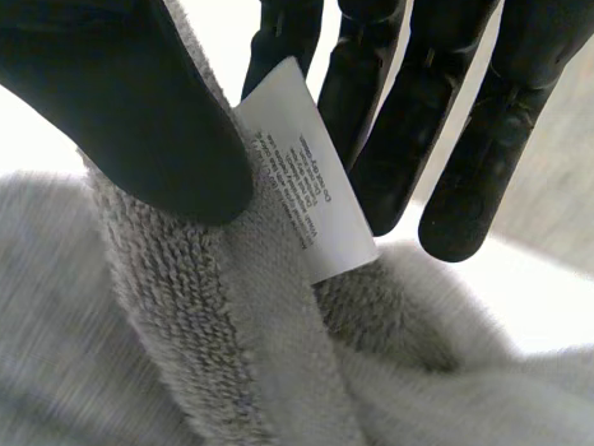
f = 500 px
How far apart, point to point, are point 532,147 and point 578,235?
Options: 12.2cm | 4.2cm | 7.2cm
12.2cm
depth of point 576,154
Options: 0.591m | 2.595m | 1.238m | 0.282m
0.591m
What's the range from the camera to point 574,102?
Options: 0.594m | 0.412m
0.594m
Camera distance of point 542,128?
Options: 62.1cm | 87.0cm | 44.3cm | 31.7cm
62.1cm
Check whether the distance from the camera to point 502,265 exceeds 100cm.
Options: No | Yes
No
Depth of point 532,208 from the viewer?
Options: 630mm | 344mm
630mm
